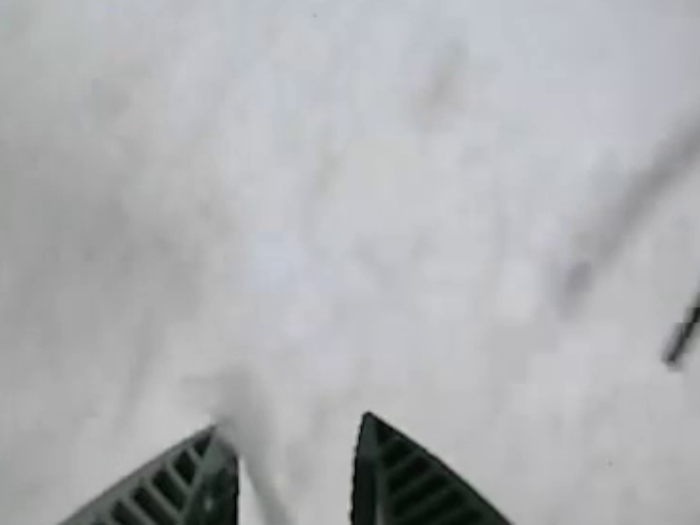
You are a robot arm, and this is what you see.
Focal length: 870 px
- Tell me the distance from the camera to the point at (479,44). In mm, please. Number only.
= 181
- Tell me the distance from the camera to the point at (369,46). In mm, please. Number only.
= 175
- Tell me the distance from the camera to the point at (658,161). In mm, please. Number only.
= 190
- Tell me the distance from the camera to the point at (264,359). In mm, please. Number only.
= 167
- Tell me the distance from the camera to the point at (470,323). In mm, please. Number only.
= 177
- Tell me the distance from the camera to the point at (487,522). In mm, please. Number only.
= 107
